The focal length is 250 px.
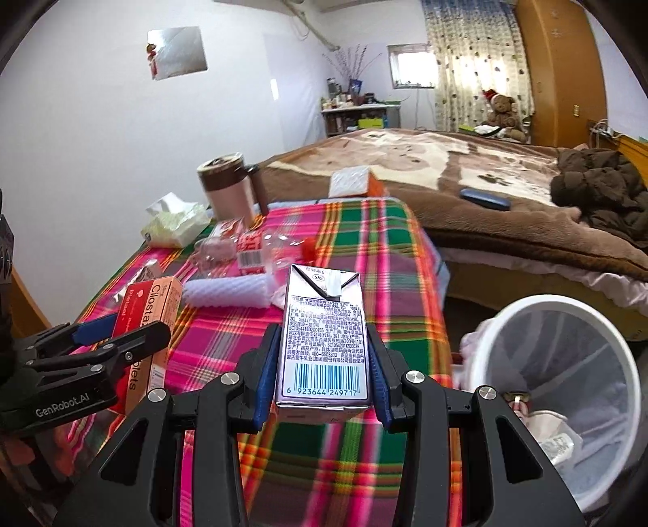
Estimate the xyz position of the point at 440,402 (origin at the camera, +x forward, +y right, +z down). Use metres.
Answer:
(0.062, 0.037, 0.040)

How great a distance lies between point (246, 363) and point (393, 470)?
12.6 centimetres

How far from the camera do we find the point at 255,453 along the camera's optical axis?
0.142m

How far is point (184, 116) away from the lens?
1121 mm

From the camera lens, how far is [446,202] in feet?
1.685

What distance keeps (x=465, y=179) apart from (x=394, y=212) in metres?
0.497

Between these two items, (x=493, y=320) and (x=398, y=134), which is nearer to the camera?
(x=493, y=320)

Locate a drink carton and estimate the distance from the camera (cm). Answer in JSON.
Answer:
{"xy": [324, 345], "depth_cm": 9.8}

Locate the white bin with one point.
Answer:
[587, 405]

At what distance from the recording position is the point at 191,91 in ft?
3.556

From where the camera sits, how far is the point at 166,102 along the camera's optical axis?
98.9cm

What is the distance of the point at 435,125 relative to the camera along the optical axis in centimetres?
201.7

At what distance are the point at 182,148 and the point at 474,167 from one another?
150.1 cm

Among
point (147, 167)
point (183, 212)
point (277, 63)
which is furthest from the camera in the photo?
point (277, 63)

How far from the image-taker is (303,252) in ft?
0.962

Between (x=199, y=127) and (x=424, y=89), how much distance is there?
83.64 inches

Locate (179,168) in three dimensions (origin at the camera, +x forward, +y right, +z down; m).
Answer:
(1.211, -0.805, -0.597)

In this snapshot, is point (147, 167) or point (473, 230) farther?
point (147, 167)

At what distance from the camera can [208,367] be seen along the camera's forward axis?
21.2 cm
